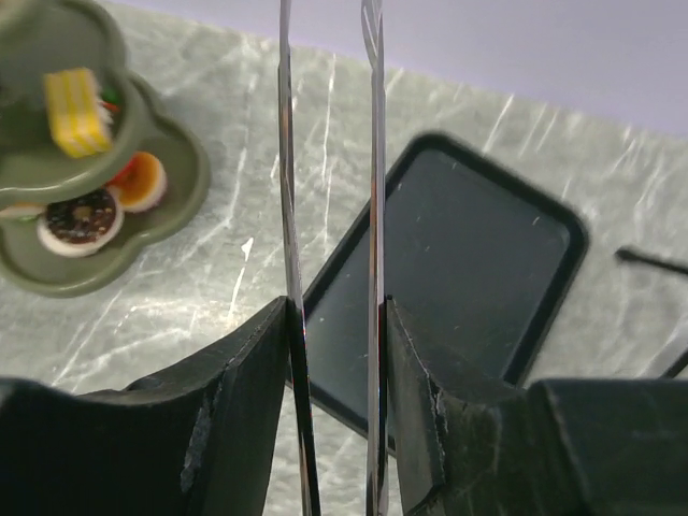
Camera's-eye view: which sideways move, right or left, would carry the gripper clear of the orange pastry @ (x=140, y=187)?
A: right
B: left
A

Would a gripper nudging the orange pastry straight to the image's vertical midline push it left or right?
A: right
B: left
A

